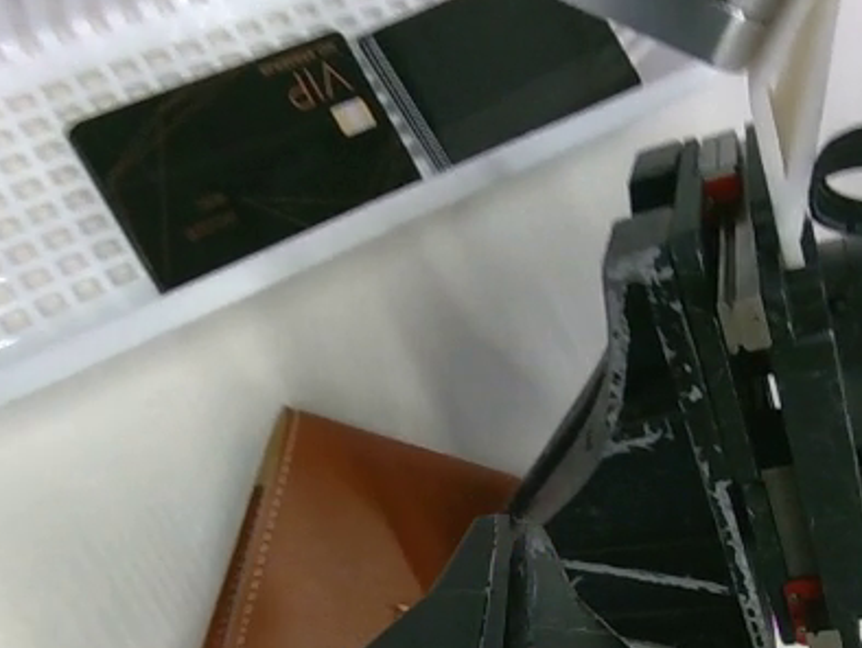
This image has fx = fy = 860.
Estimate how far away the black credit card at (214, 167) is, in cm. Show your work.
True span ≈ 8.3 cm
Edges: (115, 210), (375, 99)
Span in the image = sqrt((375 - 115)^2 + (210 - 99)^2) = 283 px
Depth = focal length * true span / span in the image = 860 * 8.3 / 283 = 25.2 cm
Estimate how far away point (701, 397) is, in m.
0.151
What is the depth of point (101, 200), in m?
0.227
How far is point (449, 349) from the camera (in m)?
0.263
